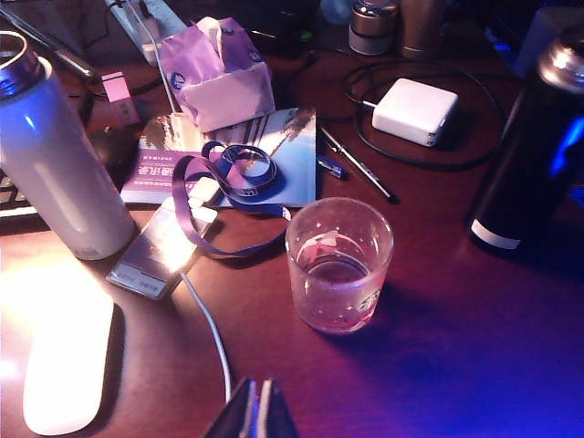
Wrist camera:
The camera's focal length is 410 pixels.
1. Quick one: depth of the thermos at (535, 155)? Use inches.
roughly 11.8 inches
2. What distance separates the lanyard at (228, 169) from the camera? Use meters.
roughly 0.453 meters
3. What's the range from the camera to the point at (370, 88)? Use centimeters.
roughly 55.6 centimeters
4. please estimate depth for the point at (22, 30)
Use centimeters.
roughly 59.7 centimeters
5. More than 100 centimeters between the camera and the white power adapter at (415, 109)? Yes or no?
no
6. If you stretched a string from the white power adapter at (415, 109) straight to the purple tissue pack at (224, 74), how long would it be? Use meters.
roughly 0.221 meters
